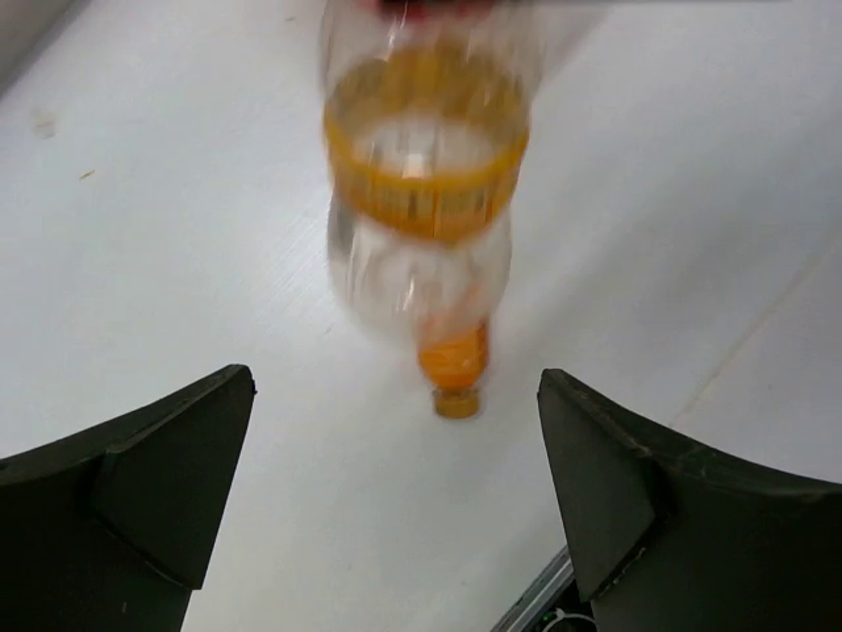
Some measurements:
- whats the distance to the yellow cap from the gripper fingers
I need it in cm. Just the number.
= 30.1
